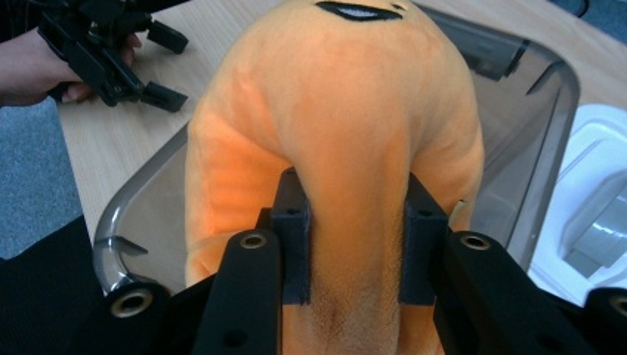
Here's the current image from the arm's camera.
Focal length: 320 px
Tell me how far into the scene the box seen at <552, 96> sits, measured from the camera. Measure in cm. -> Close to 18.2 centimeters.
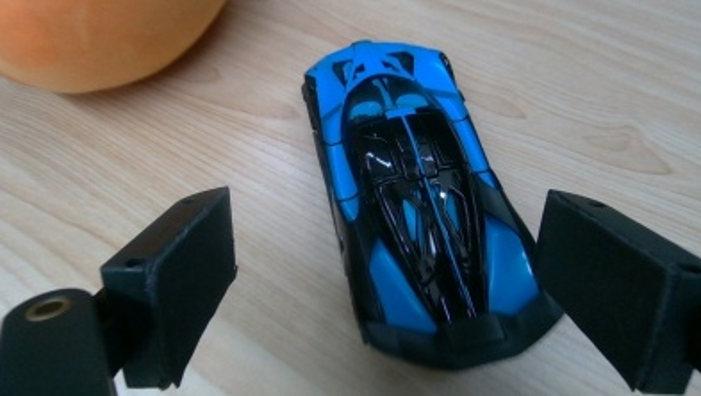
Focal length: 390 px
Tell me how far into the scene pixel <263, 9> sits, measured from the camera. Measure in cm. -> Close to 22.6 centimeters.
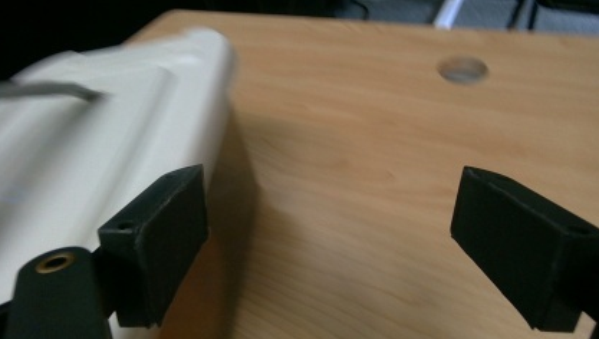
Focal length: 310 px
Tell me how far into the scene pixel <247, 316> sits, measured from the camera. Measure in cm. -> Close to 22.0 centimeters.
